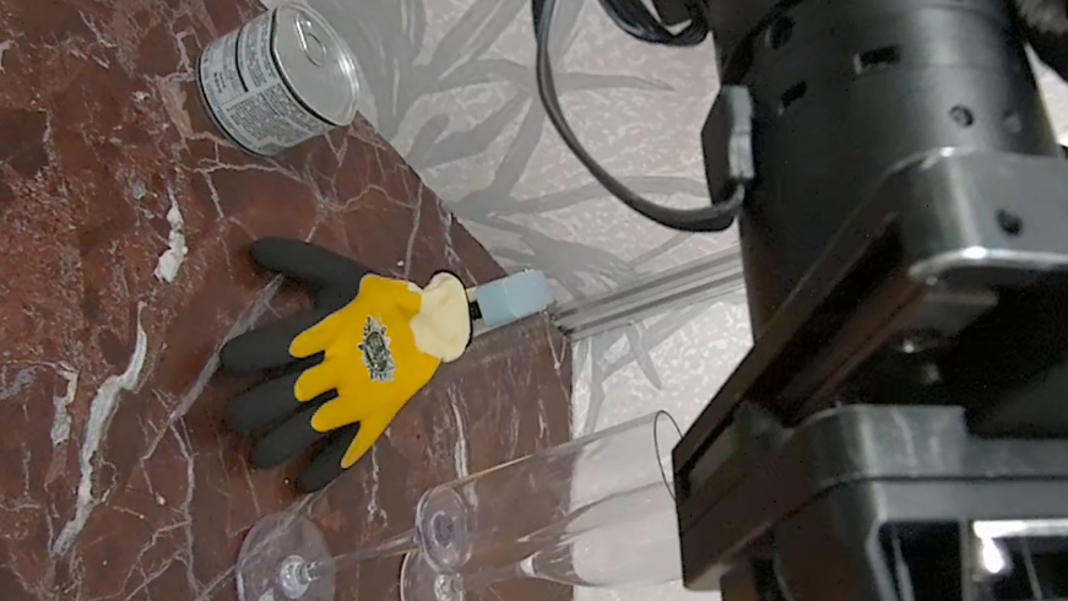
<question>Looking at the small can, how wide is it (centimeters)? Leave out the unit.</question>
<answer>9.4</answer>
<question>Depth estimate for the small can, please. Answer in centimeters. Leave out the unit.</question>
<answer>49.6</answer>
